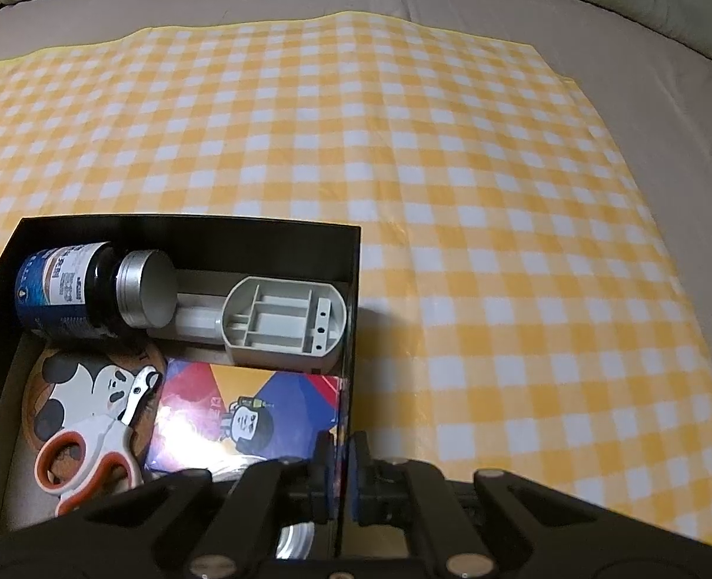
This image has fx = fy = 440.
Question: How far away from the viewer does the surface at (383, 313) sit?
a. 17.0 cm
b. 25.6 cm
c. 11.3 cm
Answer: b

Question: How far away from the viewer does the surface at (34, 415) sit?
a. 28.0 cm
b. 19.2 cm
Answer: b

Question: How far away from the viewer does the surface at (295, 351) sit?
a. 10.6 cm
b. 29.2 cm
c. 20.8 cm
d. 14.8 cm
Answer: c

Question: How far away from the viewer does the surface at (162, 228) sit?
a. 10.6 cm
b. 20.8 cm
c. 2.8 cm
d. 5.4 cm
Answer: b

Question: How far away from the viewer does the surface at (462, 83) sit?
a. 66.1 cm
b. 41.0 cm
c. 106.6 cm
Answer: b

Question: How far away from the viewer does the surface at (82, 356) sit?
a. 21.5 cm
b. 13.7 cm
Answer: a

